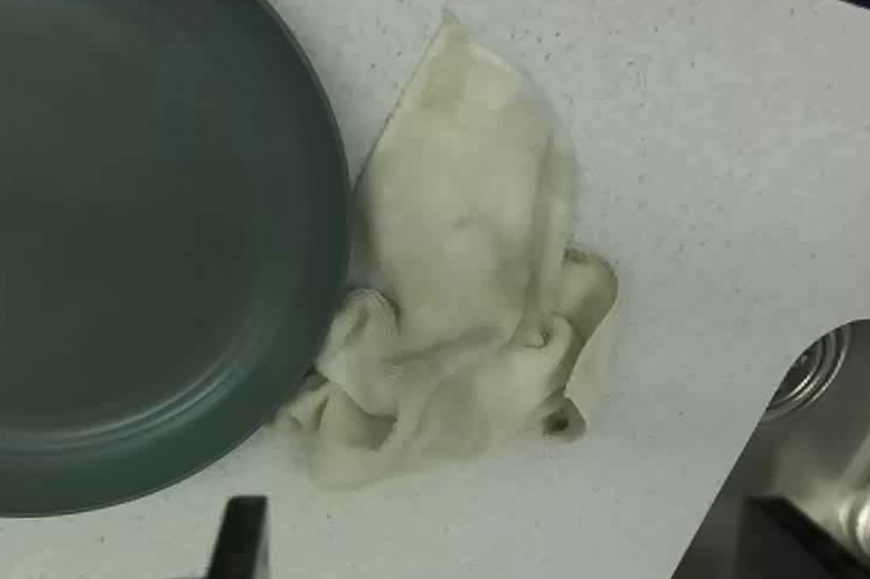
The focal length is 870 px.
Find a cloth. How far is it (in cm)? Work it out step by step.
Pixel: (465, 350)
Opposite edges: (419, 468), (543, 97)
Apparent size = √((543 - 419)² + (468 - 97)²) = 391 px
True size ≈ 17.6 cm
Distance = focal length · true size / apparent size = 870 · 17.6 / 391 = 39.2 cm
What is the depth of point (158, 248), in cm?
37.0
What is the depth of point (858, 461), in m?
0.634
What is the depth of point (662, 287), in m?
0.464
